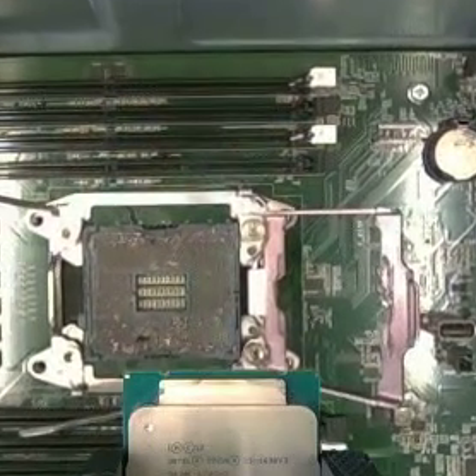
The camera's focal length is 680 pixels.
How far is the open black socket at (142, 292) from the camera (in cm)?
25.7
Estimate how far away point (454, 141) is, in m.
0.255
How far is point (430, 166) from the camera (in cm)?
26.0
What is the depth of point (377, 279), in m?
0.261
